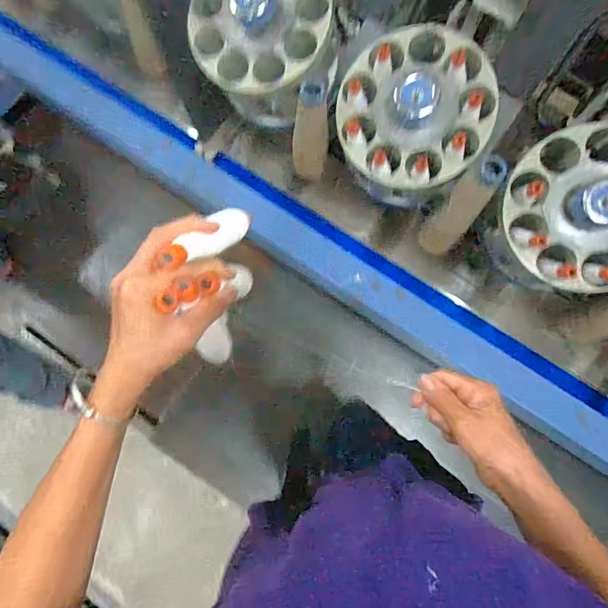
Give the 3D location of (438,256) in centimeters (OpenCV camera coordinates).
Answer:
(41.0, -14.5, 128.6)

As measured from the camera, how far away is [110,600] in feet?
4.09

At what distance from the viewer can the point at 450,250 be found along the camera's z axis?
1198 millimetres

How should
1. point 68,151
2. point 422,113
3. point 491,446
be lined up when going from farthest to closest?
point 68,151, point 422,113, point 491,446

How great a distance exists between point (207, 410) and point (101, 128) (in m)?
1.08

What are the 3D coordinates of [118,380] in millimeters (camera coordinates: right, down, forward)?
(-151, 62, 343)

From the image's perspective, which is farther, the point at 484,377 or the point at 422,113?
the point at 484,377

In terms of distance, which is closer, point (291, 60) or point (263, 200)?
point (291, 60)

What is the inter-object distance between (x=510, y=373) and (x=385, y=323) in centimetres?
40.7

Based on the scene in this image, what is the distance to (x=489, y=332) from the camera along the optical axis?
129.0 cm

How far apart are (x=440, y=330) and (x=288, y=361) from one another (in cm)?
54.3

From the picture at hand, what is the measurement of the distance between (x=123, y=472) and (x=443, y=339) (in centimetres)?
107.7

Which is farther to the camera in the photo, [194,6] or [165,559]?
[165,559]

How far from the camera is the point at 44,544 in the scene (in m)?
0.32

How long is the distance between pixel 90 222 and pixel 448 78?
1.50 m

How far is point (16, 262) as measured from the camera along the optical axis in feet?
5.18

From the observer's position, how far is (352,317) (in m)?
1.48

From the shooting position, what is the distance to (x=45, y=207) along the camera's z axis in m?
1.59

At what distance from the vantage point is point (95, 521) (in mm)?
360

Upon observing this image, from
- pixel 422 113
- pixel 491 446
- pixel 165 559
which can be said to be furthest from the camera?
pixel 165 559

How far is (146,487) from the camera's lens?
1295mm

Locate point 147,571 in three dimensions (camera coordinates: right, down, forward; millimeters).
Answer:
(-466, 795, 1250)

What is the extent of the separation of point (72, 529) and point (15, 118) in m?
1.59
